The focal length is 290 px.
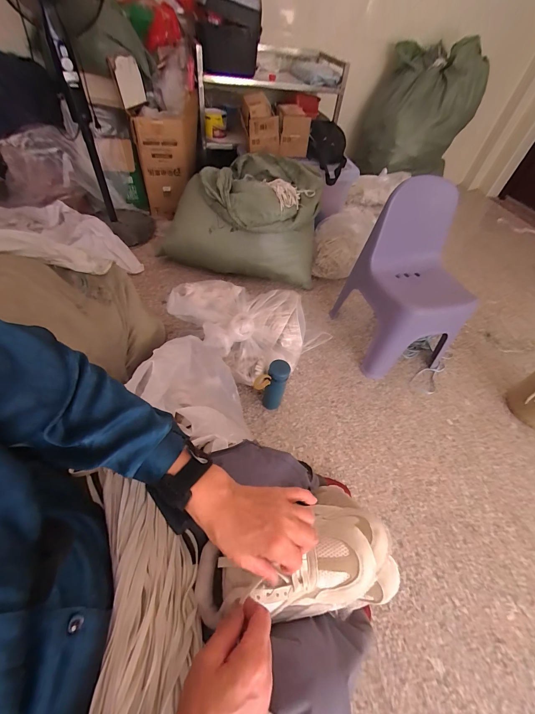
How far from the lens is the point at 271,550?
290 millimetres

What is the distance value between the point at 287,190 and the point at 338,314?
55.2 centimetres

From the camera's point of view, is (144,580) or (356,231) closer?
(144,580)

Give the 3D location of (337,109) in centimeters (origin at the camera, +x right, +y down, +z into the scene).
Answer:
(34.7, -123.6, 144.5)

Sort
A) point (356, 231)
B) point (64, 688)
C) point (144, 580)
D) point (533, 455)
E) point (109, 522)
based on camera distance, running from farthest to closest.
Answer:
point (356, 231) > point (533, 455) > point (109, 522) > point (144, 580) > point (64, 688)

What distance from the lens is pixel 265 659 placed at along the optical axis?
253 millimetres

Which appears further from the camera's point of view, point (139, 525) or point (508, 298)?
point (508, 298)

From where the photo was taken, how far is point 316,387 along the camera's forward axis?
1079 millimetres

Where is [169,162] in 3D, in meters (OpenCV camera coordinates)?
(-0.478, -0.945, 1.406)

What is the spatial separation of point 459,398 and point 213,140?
5.232 feet

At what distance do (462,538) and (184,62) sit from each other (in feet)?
7.127

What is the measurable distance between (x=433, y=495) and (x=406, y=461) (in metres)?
0.114

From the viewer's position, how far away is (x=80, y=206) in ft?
5.326

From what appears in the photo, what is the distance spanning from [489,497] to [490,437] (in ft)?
0.718

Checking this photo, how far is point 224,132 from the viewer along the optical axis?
140.6cm

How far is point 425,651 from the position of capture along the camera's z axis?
66.1 centimetres

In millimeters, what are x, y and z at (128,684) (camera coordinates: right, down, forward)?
(-131, 308, 272)

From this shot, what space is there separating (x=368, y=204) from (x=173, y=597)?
181.3 centimetres

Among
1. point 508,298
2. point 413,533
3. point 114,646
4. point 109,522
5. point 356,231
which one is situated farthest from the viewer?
point 508,298

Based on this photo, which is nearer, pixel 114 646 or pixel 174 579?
pixel 114 646

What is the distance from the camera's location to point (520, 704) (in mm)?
628

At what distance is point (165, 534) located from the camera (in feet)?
1.212

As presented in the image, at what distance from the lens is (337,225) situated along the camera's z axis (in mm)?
1339
